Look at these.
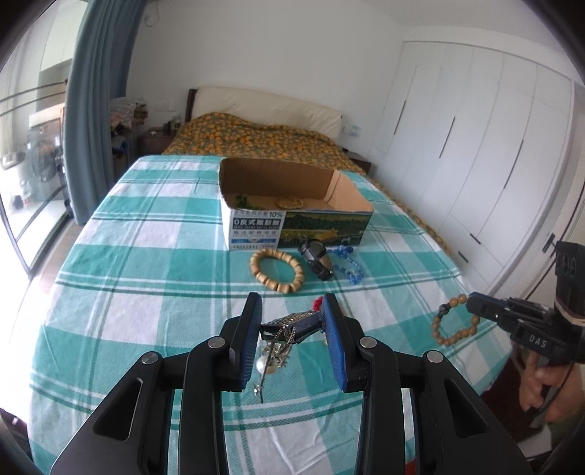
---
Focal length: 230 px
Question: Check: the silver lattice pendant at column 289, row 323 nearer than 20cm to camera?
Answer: yes

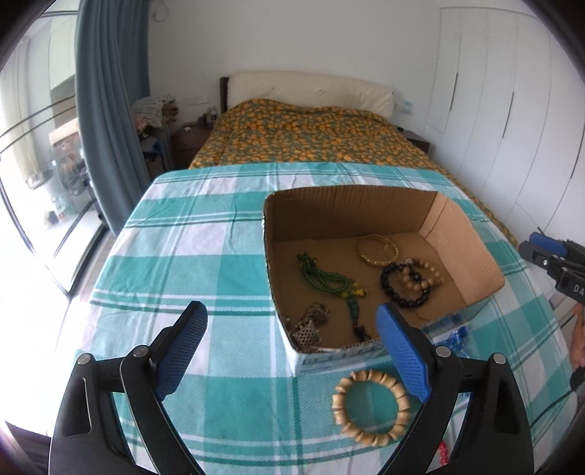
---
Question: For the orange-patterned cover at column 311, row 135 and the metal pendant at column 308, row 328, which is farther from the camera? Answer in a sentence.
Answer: The orange-patterned cover lies farther out.

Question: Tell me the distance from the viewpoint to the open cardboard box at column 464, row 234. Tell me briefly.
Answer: About 27.0cm.

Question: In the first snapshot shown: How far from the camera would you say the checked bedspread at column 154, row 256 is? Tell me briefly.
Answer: Close to 30.8cm.

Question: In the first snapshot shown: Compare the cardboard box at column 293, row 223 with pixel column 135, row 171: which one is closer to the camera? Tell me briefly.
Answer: Closer: the cardboard box at column 293, row 223

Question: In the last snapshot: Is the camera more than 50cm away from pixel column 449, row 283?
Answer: no

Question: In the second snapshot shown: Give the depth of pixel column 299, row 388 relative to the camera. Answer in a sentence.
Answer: Pixel column 299, row 388 sits about 19.2cm away.

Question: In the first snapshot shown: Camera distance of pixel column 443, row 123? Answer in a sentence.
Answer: The camera is 166.6cm from pixel column 443, row 123.

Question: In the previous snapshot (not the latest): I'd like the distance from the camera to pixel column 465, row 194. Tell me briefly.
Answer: Depth: 156.6cm.

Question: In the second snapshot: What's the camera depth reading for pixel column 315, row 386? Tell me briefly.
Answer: Looks like 19.3cm.

